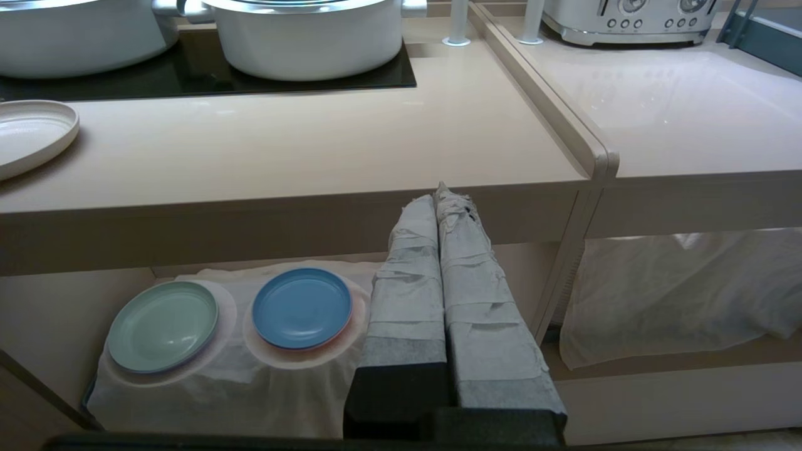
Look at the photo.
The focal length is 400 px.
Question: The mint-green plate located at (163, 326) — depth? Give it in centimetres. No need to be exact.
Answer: 78 cm

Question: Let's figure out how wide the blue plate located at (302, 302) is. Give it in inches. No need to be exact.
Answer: 8 in

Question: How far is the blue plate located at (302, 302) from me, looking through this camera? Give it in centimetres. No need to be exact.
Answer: 82 cm

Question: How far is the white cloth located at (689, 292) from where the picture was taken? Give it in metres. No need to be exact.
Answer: 0.77 m

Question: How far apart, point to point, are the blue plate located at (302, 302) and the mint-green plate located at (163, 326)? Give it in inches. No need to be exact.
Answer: 11 in

